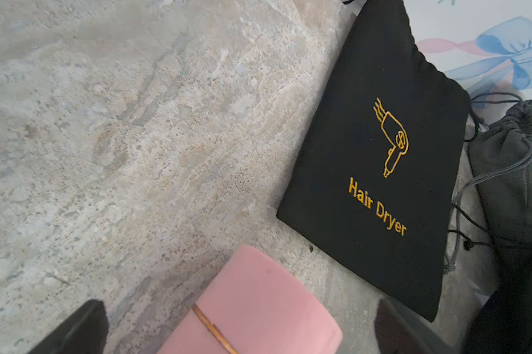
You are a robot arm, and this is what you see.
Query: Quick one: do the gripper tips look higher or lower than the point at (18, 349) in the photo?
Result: higher
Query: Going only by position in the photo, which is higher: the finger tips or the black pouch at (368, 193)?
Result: the black pouch at (368, 193)
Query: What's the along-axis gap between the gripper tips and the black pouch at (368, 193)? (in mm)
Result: approximately 151 mm
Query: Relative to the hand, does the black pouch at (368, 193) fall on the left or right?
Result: right
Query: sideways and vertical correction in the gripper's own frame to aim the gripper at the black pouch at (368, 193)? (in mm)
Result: right 114 mm; down 63 mm
